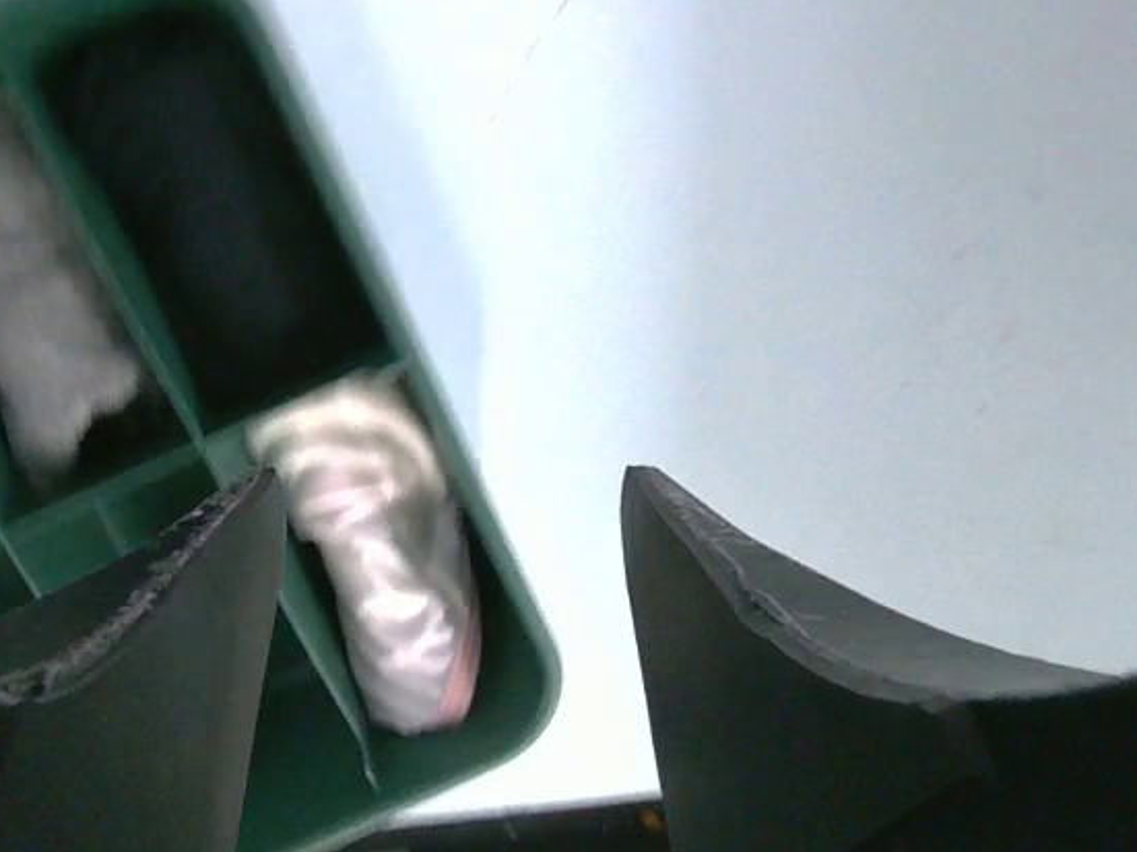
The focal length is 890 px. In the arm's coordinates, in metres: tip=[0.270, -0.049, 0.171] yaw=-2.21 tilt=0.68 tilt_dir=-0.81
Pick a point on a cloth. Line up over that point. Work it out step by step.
Cloth: at (347, 448)
Going straight down, the gripper lands at: (404, 366)
Gap right in the image ≈ -0.017 m
Gap up in the image ≈ -0.026 m
Image right, in the arm's axes = (cos(yaw), sin(yaw)) = (cos(-2.21), sin(-2.21)) = (-0.597, -0.803)
Image up, in the arm's axes = (-sin(yaw), cos(yaw)) = (0.803, -0.597)
Move = gap right × image right + gap up × image up = -0.017 × (-0.597, -0.803) + (-0.026) × (0.803, -0.597) = (-0.011, 0.029) m
Goal = tip + move = (0.270, -0.049) + (-0.011, 0.029) = (0.259, -0.020) m
Length of the move = √((-0.011)² + 0.029²) = 0.031 m
Lined up to begin with (within 0.02 m)? 0.031 ≥ 0.02, so no
